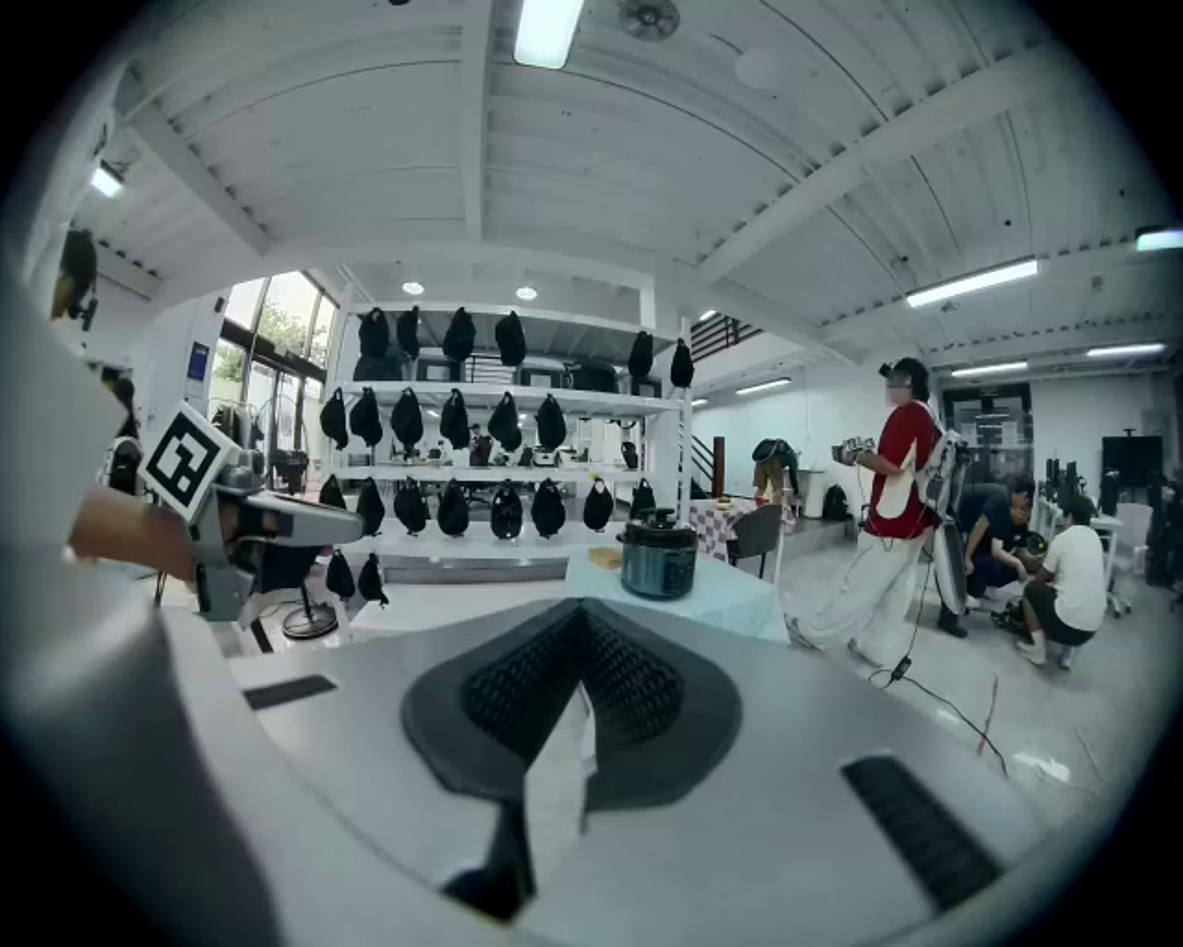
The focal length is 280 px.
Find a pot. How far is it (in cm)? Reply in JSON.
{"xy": [658, 544], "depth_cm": 82.3}
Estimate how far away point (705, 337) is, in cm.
506.9
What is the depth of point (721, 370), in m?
4.714
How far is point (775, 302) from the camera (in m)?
2.586
